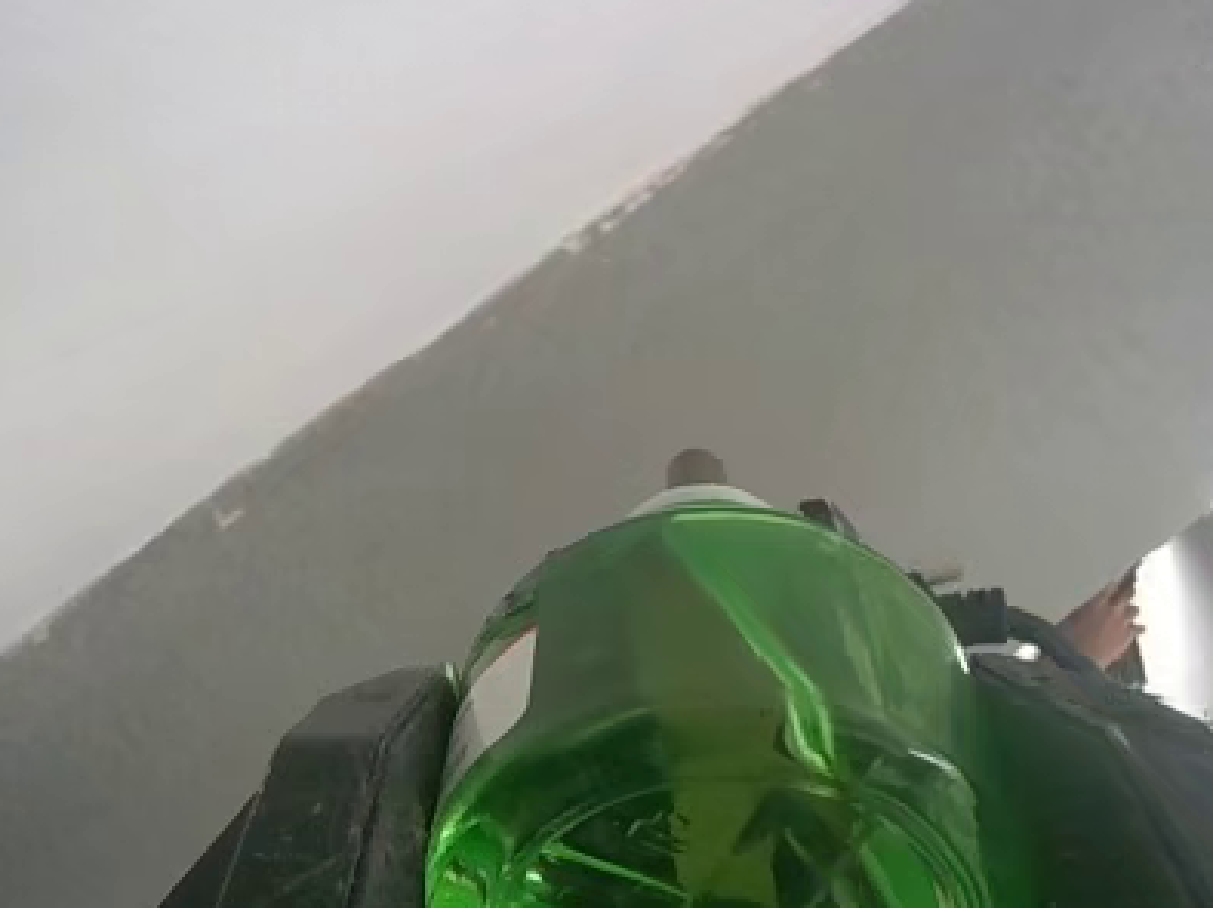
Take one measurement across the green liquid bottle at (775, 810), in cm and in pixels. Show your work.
Actual span: about 3.5 cm
Edges: (432, 854), (967, 786)
Span in pixels = sqrt((967 - 432)^2 + (854 - 786)^2) = 539 px
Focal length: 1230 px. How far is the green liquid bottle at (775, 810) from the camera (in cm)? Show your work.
Distance from the camera = focal length * actual span / span in pixels = 1230 * 3.5 / 539 = 8.0 cm
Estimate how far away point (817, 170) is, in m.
0.690
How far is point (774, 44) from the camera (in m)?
0.627
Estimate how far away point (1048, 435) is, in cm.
75.2
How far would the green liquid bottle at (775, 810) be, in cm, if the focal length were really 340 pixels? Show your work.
Distance from the camera = focal length * actual span / span in pixels = 340 * 3.5 / 539 = 2.2 cm
